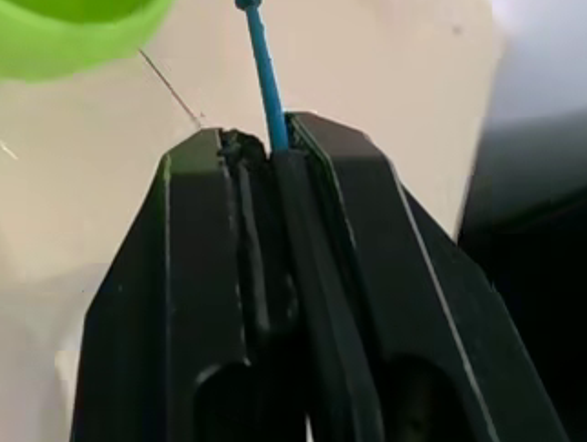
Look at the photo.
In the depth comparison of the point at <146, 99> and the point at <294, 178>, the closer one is the point at <294, 178>.
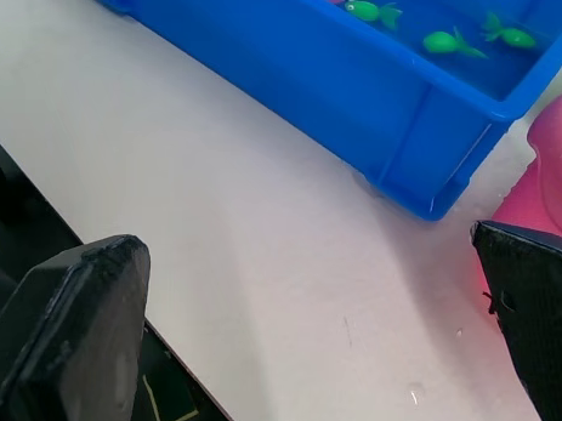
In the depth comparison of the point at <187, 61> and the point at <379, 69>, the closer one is the point at <379, 69>.
